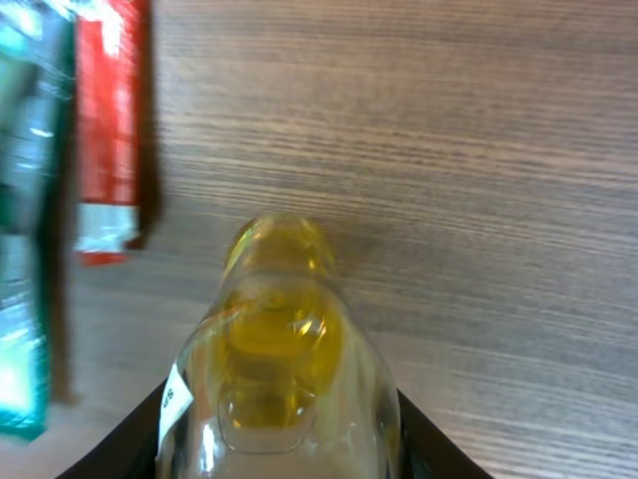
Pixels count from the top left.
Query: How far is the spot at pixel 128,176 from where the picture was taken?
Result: 19.1 centimetres.
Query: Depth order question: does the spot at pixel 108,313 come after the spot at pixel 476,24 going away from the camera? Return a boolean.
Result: True
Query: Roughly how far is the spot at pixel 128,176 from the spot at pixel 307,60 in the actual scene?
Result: Best guess: 9.7 centimetres.
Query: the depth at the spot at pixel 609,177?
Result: That's 19.4 centimetres.
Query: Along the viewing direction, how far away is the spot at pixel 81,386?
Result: Estimated at 23.7 centimetres.
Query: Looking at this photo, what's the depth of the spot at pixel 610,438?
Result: Depth: 22.1 centimetres.
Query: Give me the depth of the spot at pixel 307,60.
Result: About 19.1 centimetres from the camera.
